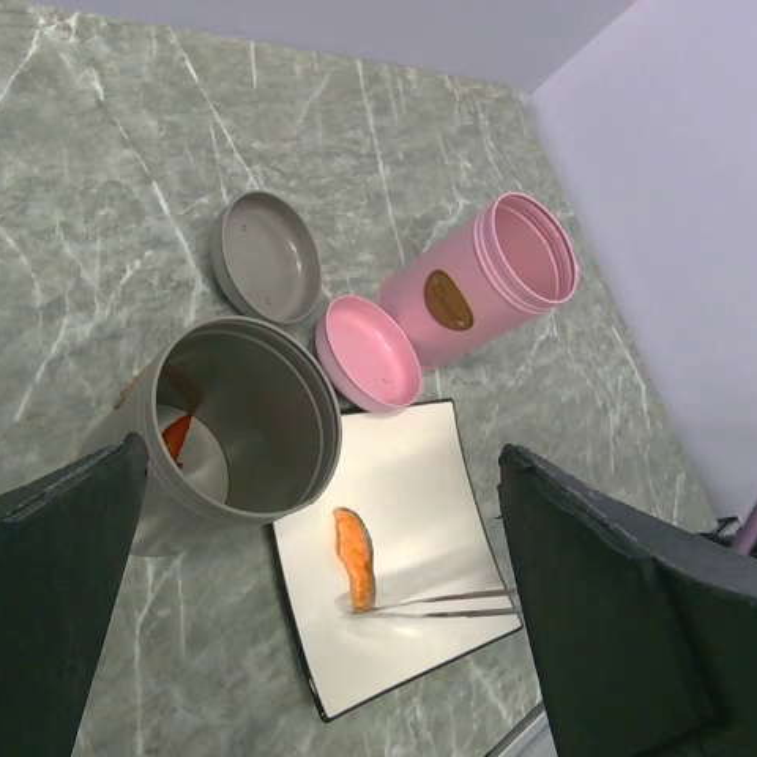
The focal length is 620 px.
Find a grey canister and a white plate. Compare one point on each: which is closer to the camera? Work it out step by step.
Grey canister: at (261, 401), depth ≈ 38.4 cm
White plate: at (401, 477), depth ≈ 53.3 cm
Comparison: 38.4 < 53.3
Closer: grey canister
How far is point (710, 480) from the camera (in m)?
0.880
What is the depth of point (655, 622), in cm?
7.4
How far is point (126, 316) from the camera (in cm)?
45.5
